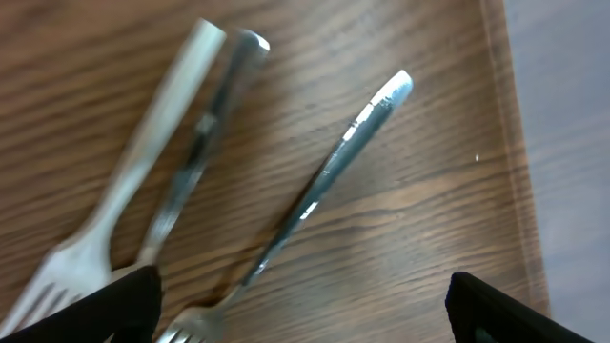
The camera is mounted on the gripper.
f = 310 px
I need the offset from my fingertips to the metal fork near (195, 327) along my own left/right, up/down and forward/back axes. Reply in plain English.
To get to the metal fork near (195, 327): 5.8 cm left, 7.3 cm down and 4.0 cm forward.
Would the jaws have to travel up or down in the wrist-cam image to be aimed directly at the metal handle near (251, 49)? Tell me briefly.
Up.
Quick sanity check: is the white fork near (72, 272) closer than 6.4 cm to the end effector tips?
Nope.
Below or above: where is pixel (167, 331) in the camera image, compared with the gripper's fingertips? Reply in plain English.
Pixel (167, 331) appears below the gripper's fingertips in the camera image.
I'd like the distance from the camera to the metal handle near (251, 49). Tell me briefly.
13.3 cm from the camera.
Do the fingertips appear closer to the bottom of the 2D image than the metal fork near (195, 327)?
Nope.
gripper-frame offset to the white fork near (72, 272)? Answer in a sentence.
In the gripper's frame, the offset from the fingertips to the white fork near (72, 272) is 11.1 cm left, 3.6 cm down and 4.0 cm forward.
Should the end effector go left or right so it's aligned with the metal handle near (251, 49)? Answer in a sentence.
I'd say left.
